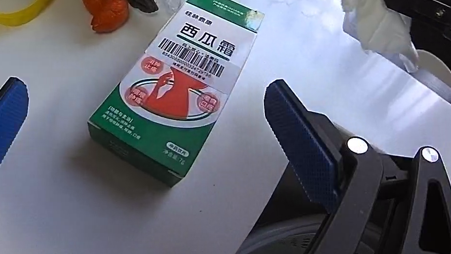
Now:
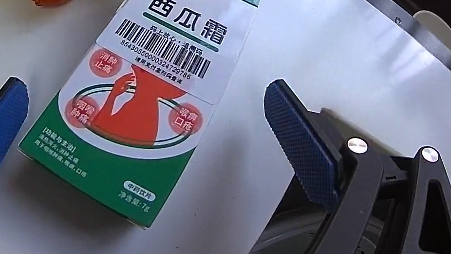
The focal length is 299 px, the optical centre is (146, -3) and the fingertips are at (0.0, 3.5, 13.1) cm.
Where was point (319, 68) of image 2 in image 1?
[307, 80]
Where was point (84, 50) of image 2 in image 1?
[136, 58]
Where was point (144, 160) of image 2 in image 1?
[180, 128]
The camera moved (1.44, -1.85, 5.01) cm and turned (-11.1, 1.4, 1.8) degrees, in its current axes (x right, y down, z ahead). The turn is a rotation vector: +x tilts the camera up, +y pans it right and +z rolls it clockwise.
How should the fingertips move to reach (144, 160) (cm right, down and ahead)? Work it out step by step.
Match in image 1: (180, 128)
Lens distortion: large, but it has little effect on this depth
Without the rotation = (180, 128) rotated by (11.1, -1.4, -1.8) degrees = (174, 62)
Shift in y = 62 − 160 = -98 px
Pixels from centre = 62 − (-3) = 65 px
Depth = (focal length × move down − pixels from centre × move ahead) ÷ shift = (299 × (-1.85) − 65 × 5.01) ÷ (-98) = (-553.15 − 325.65) ÷ (-98) = -878.8 ÷ (-98) = 9.0 cm
Right of the camera ≈ -0.1 cm
Down from the camera ≈ 5.5 cm
From the fingertips = (right, down, depth) − fingertips = (-0.1, 5.5, 9.0) − (0.0, 3.5, 13.1) = (-0.1, 2.0, -4.1) cm
If I closed now, would that point be between the fingertips? maybe
